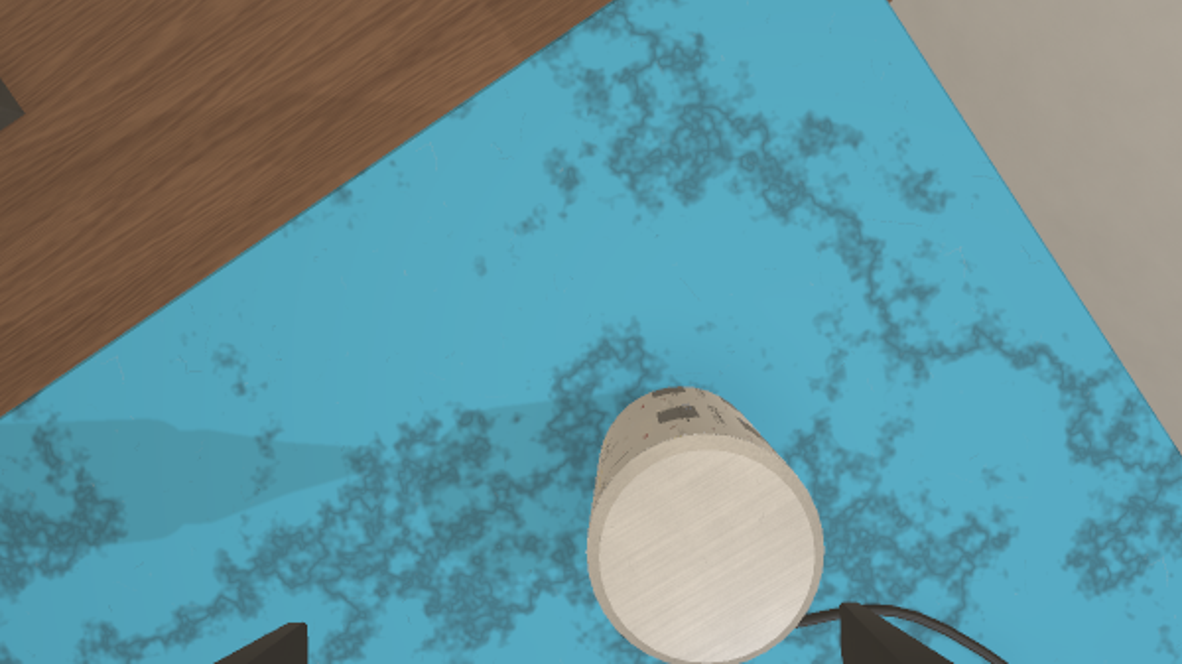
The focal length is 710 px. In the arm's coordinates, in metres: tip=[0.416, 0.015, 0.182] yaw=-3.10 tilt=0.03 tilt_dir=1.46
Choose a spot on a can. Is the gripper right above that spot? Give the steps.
Can: pixel (700, 532)
Spot straight below the gripper: (607, 416)
Offset right in the image ≈ 0.031 m
Offset up in the image ≈ -0.016 m
Image right, in the arm's axes = (cos(yaw), sin(yaw)) = (cos(-3.10), sin(-3.10)) = (-0.999, -0.042)
Image up, in the arm's axes = (-sin(yaw), cos(yaw)) = (0.042, -0.999)
Move = offset right * image right + offset up * image up = 0.031 * (-0.999, -0.042) + (-0.016) * (0.042, -0.999) = (-0.032, 0.015) m
Goal = tip + move = (0.416, 0.015) + (-0.032, 0.015) = (0.384, 0.030) m
Distance to move = sqrt((-0.032)^2 + 0.015^2) = 0.035 m
Lined up (within 0.02 m)? 0.035 >= 0.02, so no
